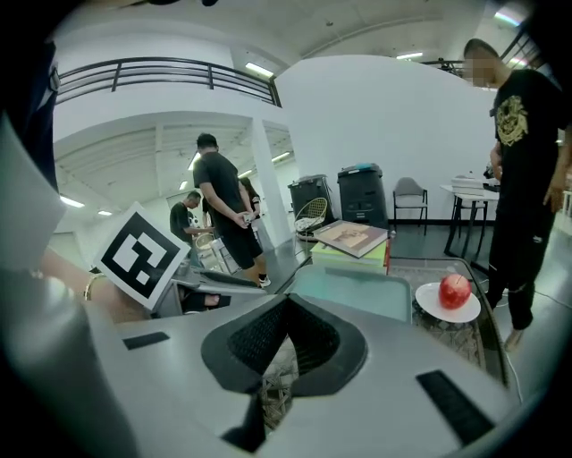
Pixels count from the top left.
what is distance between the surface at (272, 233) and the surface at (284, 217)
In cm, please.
38.8 centimetres
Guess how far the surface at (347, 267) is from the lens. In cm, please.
40.5 centimetres
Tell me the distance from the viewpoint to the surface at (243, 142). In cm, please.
292.3 centimetres
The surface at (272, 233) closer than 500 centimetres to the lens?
yes
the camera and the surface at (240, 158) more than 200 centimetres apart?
yes
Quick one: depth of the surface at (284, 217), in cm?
255.2 centimetres
